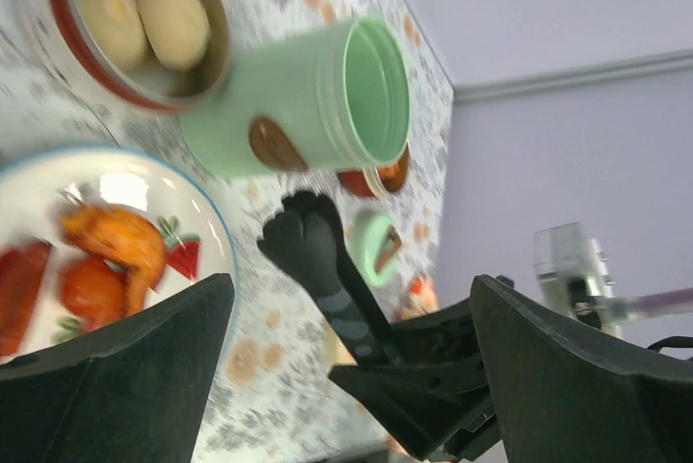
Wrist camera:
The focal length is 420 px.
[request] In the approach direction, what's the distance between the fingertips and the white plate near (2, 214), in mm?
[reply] 70
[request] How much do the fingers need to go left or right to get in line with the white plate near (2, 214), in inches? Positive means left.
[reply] 7.5
